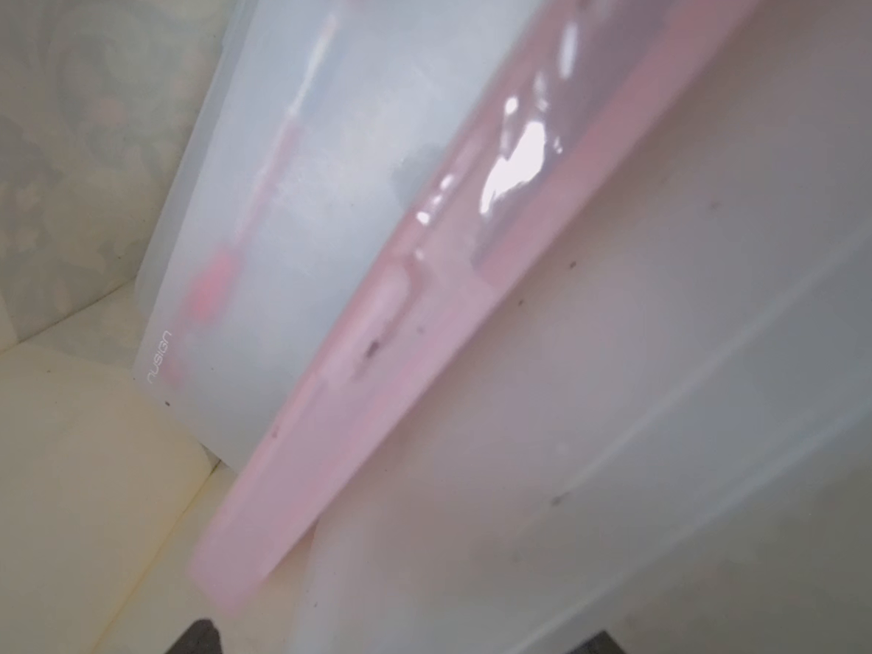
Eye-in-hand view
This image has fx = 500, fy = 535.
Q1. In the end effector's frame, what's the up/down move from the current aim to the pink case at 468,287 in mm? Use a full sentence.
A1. Viewed through the wrist-mounted camera, the pink case at 468,287 is displaced vertically from the gripper's boresight by 62 mm up.

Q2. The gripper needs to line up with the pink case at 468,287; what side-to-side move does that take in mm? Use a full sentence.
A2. The side-to-side move that centers the gripper on the pink case at 468,287 is 11 mm right.

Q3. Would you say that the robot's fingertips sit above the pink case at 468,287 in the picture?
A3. No.

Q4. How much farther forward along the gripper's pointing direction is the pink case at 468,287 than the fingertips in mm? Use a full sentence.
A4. Moving straight along its axis, the tool tip reaches the level of the pink case at 468,287 after 9 mm.

